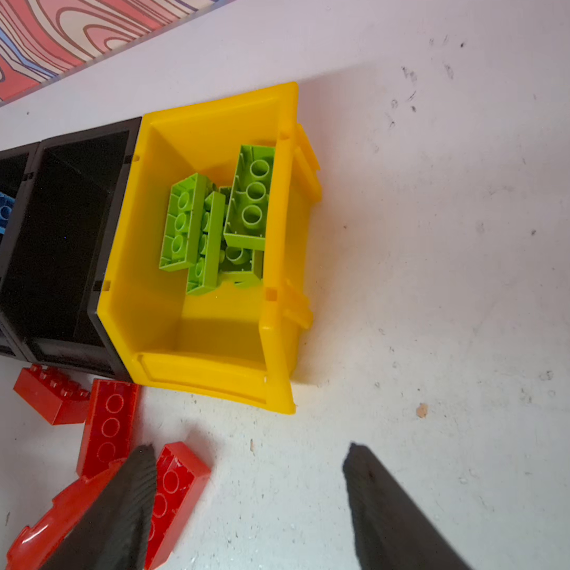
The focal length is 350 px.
need to line the fingers up with the yellow bin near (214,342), which way, left or right? Answer in JSON.
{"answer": "left"}
Tell me the along-axis distance from the gripper's tips to the yellow bin. (in cm) Answer in JSON.
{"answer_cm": 15.7}
